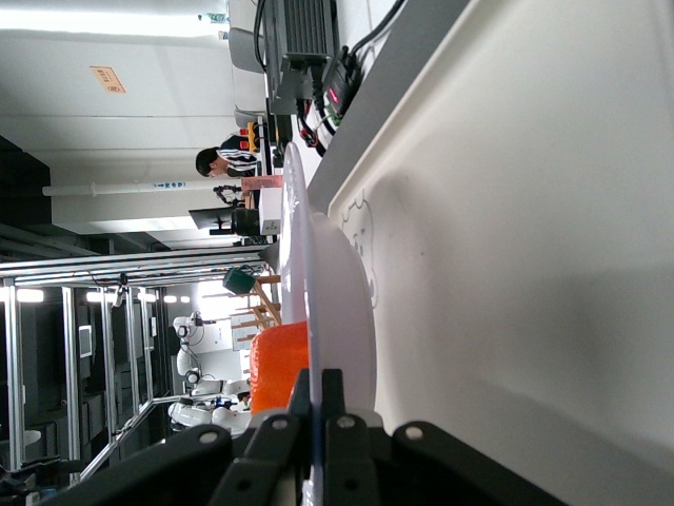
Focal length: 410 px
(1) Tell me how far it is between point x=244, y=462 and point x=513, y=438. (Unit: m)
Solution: approx. 0.120 m
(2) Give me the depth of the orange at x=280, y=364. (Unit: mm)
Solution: approx. 193 mm
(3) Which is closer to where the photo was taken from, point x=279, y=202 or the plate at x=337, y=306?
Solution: the plate at x=337, y=306
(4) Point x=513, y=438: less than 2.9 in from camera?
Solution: no
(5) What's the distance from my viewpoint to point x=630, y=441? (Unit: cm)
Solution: approx. 11.3 cm
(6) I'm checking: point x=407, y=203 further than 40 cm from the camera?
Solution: no
